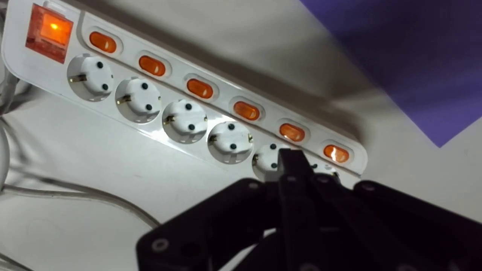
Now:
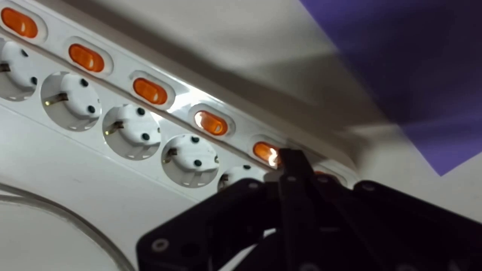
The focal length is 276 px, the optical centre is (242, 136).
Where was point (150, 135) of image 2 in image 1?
[195, 126]
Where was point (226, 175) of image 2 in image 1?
[256, 155]
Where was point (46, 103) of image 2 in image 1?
[118, 102]
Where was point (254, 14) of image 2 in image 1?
[274, 27]
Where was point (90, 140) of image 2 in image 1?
[151, 130]
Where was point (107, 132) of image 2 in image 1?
[164, 123]
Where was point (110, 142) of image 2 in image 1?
[166, 130]
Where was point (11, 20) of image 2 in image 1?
[96, 41]
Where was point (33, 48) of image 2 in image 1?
[112, 60]
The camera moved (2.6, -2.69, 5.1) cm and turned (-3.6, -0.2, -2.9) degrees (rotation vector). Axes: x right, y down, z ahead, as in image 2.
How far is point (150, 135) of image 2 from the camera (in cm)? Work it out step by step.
Same point in image 1: (195, 126)
Lens distortion: small
Without the rotation = (195, 126) rotated by (3.6, 0.2, 2.9) degrees = (197, 106)
Shift in x = 197 - 150 = 47 px
Pixels from centre = 197 - 242 = -45 px
Depth = (focal length * move right - pixels from centre * move ahead) / shift = (276 * 2.6 - (-45) * 5.1) / 47 = (717.6 - (-229.5)) / 47 = 947.1 / 47 = 20.2 cm
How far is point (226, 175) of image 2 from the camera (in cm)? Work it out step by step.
Same point in image 1: (256, 155)
Lens distortion: small
Without the rotation = (256, 155) rotated by (3.6, 0.2, 2.9) degrees = (256, 138)
Shift in y = 138 - 175 = -37 px
Pixels from centre = 138 - 136 = 2 px
Depth = (focal length * move down - pixels from centre * move ahead) / shift = (276 * (-2.69) - 2 * 5.1) / (-37) = (-742.44 - 10.2) / (-37) = -752.64 / (-37) = 20.3 cm
